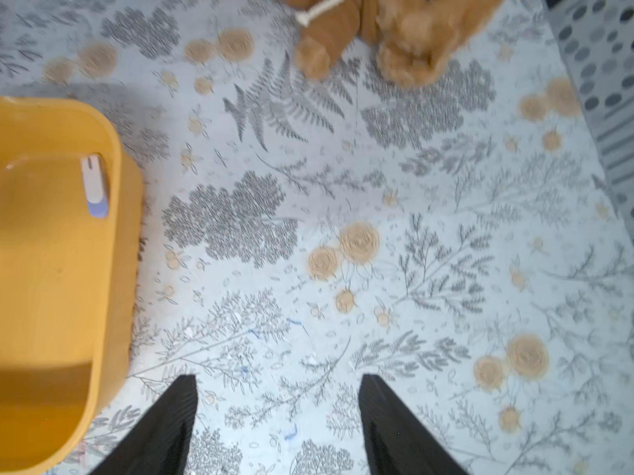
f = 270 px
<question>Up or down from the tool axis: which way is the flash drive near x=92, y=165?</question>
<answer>up</answer>
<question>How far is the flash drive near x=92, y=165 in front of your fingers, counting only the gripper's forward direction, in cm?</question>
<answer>19.0 cm</answer>
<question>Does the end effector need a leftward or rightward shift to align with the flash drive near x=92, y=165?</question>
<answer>left</answer>
